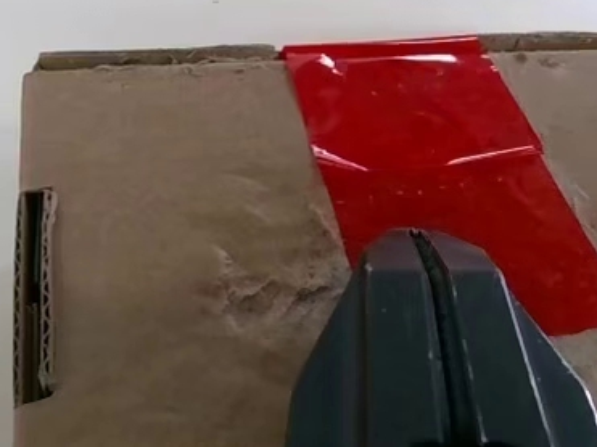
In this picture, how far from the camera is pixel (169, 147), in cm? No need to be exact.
Around 11 cm
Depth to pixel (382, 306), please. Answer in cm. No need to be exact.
Around 8 cm
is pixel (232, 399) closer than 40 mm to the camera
No
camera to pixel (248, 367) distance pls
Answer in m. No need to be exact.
Around 0.09 m
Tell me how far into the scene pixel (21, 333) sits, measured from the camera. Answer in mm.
Around 91 mm
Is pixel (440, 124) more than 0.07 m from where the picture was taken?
Yes
